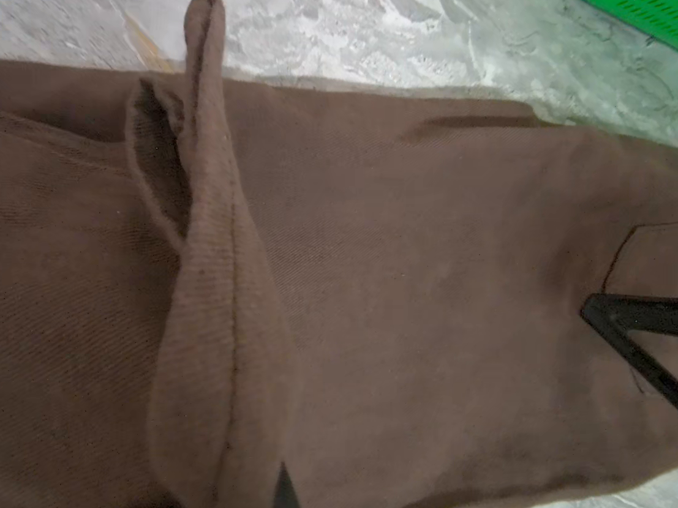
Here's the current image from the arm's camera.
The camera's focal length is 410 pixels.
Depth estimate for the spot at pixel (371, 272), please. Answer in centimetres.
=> ~23.8 centimetres
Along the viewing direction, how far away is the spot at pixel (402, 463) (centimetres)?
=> ~24.2 centimetres
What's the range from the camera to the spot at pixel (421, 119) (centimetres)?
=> ~25.6 centimetres
